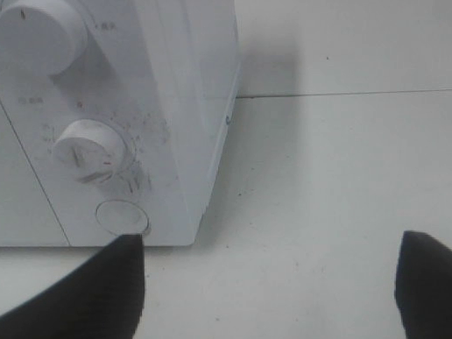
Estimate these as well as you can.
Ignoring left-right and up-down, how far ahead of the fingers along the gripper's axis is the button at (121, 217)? 16.6 cm more.
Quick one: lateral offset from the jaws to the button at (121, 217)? 9.9 cm left.
